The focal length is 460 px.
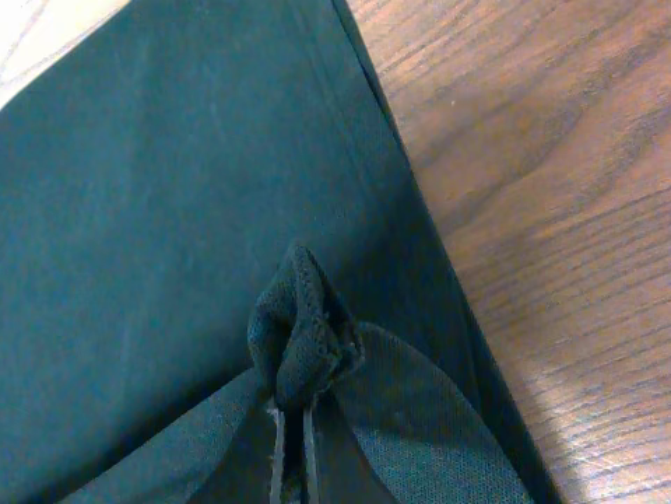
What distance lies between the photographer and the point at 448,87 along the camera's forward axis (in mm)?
180

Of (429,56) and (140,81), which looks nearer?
(429,56)

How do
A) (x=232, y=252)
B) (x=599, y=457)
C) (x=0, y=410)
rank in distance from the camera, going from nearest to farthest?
(x=599, y=457) < (x=232, y=252) < (x=0, y=410)

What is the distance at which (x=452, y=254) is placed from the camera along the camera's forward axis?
6.67 inches

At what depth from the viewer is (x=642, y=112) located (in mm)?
155

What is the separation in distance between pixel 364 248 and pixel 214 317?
0.073 meters

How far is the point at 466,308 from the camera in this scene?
0.164 m

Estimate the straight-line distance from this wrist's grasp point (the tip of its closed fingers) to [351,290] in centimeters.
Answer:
8.6

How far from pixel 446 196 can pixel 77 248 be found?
18.6cm

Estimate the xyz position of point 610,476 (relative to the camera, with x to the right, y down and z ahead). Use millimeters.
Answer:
(81, 67, 142)

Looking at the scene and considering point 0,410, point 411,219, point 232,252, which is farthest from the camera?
point 0,410

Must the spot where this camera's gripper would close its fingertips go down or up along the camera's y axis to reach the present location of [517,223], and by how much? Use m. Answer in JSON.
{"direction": "up", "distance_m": 0.044}

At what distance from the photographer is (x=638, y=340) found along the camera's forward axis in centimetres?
14.5

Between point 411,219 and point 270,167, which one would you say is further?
point 270,167

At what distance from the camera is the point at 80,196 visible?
232mm

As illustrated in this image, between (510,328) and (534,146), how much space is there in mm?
64

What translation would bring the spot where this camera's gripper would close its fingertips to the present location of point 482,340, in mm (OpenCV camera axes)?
(59, -4, 65)

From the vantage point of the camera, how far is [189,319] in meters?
0.199

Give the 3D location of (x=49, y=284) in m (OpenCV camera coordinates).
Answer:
(-0.153, 0.018, 0.229)

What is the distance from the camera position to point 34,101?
257 millimetres

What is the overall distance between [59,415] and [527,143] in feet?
0.795

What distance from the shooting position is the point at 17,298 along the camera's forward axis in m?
0.236

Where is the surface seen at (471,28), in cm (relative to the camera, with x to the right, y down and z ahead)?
(5.3, -8.7, 18.0)

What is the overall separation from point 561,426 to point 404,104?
0.418 feet

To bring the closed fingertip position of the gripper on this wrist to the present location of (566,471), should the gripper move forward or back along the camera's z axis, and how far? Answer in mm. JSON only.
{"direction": "forward", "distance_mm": 52}

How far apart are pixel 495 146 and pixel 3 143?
0.907 feet

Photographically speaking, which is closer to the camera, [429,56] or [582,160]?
[582,160]
